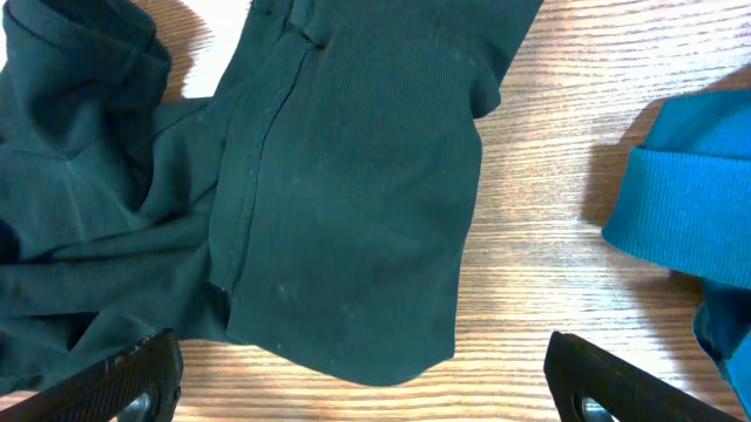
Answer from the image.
remaining gripper advance to the dark garment at pixel (247, 217) (centimetres) = 10.5
sideways offset of the dark garment at pixel (247, 217) from fingertips (centimetres; positive means right) = -6.5
